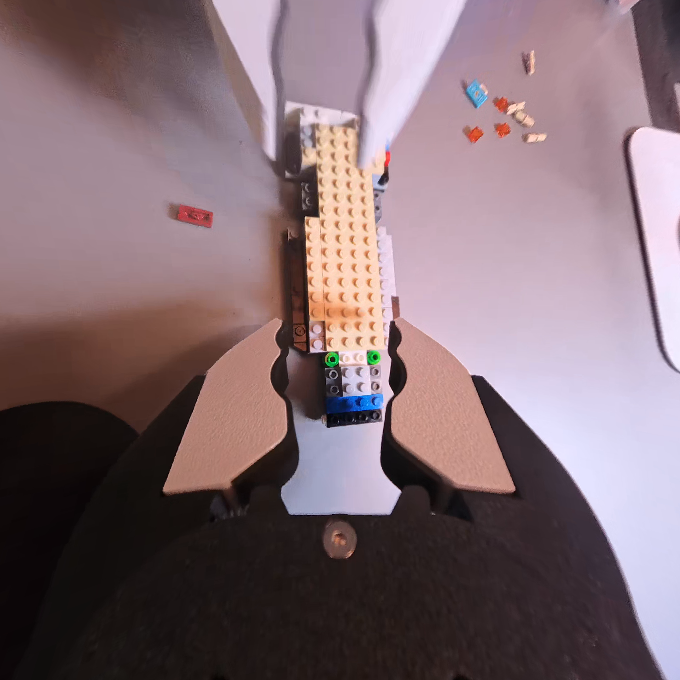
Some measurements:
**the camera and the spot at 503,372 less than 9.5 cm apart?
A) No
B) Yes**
A)

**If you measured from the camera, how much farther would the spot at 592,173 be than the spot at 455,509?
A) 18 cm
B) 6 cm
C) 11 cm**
A)

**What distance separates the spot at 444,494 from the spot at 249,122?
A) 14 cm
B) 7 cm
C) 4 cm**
A)

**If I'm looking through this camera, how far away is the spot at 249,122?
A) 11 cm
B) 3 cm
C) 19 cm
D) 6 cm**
A)

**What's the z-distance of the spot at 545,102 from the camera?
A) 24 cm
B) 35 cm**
A)

